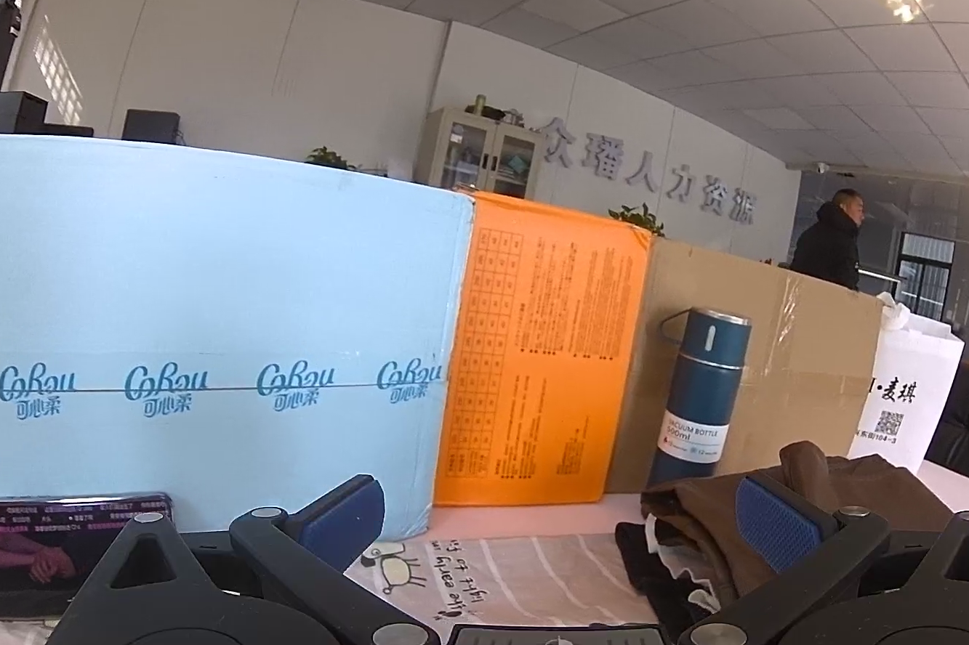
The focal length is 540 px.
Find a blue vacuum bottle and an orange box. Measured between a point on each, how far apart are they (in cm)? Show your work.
Blue vacuum bottle: at (706, 372), depth ≈ 48.7 cm
Orange box: at (553, 284), depth ≈ 47.9 cm
Difference across the image ≈ 16.2 cm
Depth difference = 48.7 - 47.9 = 0.8 cm
Distance = sqrt(difference across the image^2 + depth difference^2) = sqrt(16.2^2 + 0.8^2) = 16.2 cm
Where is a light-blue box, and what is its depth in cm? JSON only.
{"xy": [230, 333], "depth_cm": 27.7}
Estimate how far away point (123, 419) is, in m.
0.235
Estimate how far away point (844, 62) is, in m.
2.865
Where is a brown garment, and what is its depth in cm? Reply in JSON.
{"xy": [698, 507], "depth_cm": 35.6}
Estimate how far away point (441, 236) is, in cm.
36.8
